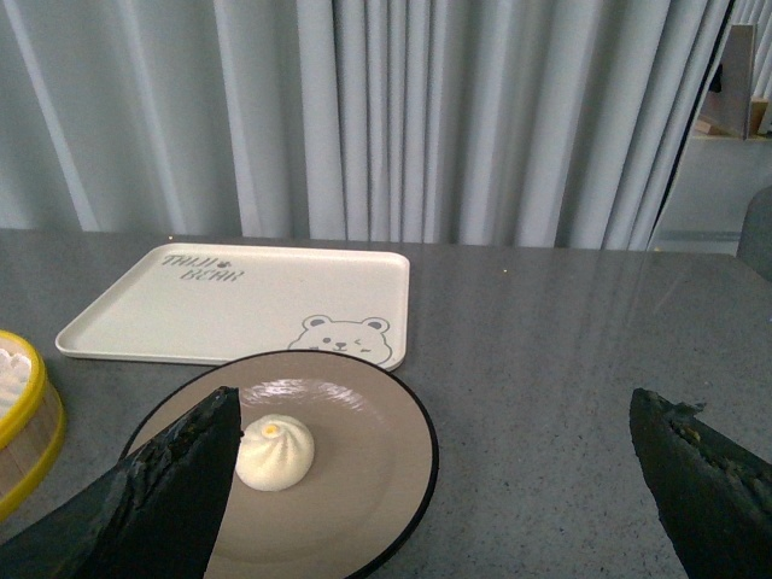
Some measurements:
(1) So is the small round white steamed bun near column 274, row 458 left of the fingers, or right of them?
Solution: left
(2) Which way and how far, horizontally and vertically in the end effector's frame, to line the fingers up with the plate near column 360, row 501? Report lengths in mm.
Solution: left: 27 millimetres and down: 224 millimetres
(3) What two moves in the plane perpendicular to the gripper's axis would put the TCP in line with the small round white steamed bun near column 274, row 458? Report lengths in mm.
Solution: left: 86 millimetres and down: 194 millimetres
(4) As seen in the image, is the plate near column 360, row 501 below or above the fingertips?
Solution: below
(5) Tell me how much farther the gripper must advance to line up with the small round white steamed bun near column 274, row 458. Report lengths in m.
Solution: 0.154 metres
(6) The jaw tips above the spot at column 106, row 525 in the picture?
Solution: yes
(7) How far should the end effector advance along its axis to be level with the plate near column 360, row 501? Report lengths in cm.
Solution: 14.3 centimetres
